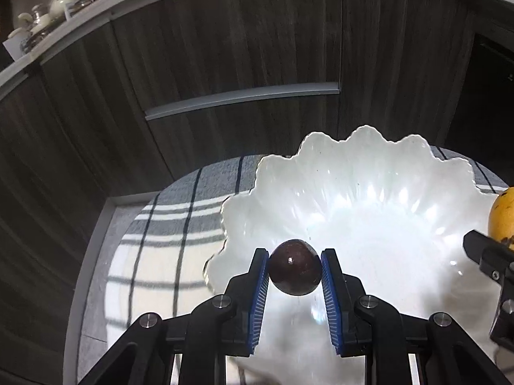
To set a cup down as far from the white bowl @ (x=396, y=209) as possible, which side of the image should it go on, right or left?

left

In photo terms, if a rope tied to the white bowl @ (x=396, y=209) is pulled rightwards, does the white bowl @ (x=396, y=209) move toward the centre or away from the centre?

away from the centre

